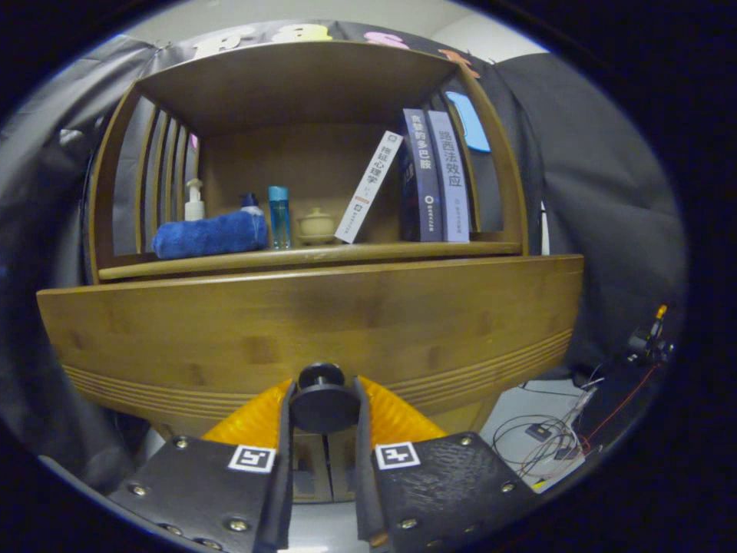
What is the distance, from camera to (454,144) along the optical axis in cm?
32.3

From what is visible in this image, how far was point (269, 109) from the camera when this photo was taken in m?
0.410

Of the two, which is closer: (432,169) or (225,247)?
(225,247)

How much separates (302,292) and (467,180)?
1.203 ft

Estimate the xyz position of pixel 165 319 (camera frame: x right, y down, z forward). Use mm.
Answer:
(-125, 30, 117)

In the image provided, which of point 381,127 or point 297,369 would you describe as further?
point 381,127

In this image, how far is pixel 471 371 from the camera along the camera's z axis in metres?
0.171

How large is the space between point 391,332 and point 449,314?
0.136 ft

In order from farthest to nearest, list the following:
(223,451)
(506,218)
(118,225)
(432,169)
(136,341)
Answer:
(118,225) → (432,169) → (506,218) → (136,341) → (223,451)

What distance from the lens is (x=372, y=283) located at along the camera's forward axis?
14.4 centimetres

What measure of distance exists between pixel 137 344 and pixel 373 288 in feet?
0.553

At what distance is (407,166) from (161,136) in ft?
1.508

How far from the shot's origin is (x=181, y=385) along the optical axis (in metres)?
0.122

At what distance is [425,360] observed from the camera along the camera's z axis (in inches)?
6.30

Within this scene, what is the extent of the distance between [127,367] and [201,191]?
1.761ft

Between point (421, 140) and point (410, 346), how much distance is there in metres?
0.363

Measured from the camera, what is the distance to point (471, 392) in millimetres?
173

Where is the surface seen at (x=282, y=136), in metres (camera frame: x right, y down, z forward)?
(-0.195, -0.409, 0.512)

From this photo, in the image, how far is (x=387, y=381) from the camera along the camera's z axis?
154 millimetres

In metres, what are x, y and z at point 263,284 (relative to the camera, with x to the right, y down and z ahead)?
(-0.058, 0.005, 0.130)

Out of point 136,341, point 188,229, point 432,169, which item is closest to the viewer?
point 136,341

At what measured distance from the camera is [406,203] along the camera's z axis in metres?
0.463

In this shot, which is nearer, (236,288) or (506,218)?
(236,288)
